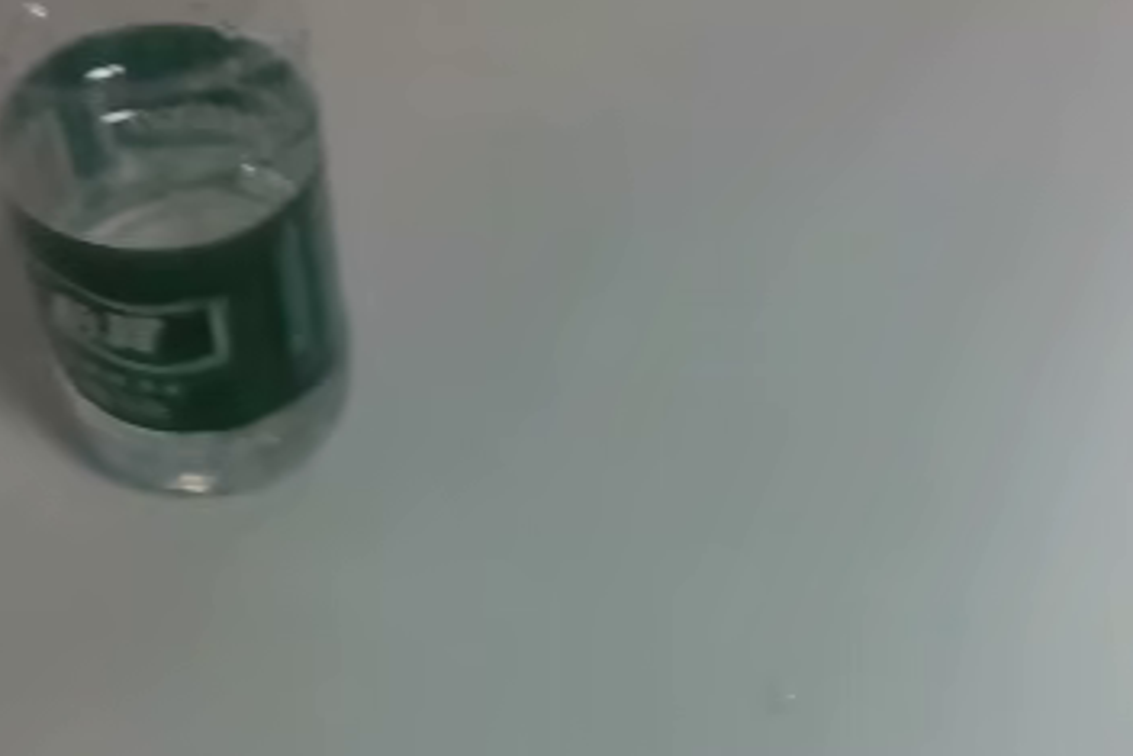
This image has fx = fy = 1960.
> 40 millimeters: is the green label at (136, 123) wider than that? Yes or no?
yes
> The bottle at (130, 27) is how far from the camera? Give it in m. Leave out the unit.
0.336
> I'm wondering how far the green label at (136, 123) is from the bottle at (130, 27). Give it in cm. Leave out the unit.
1.6
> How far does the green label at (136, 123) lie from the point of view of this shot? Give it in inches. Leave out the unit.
13.5
